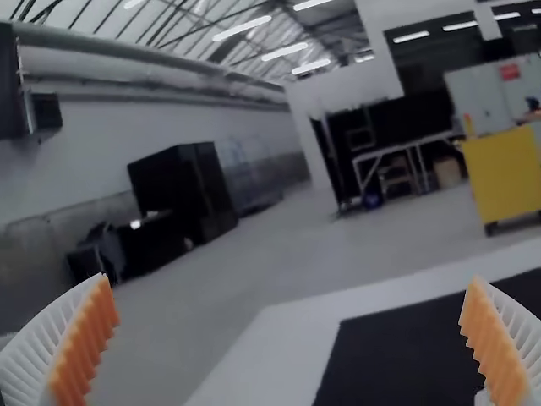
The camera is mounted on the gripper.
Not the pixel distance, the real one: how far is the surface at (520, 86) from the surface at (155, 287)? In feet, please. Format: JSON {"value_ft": 18.6}
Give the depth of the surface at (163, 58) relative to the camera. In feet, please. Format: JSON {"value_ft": 27.4}
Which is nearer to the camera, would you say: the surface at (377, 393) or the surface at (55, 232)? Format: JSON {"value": "surface at (377, 393)"}
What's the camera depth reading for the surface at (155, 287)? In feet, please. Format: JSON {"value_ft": 18.7}
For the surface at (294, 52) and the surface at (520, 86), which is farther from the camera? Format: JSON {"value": "surface at (294, 52)"}
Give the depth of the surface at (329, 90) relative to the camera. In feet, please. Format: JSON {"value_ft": 29.6}
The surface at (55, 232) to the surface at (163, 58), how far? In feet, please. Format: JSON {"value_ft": 13.9}
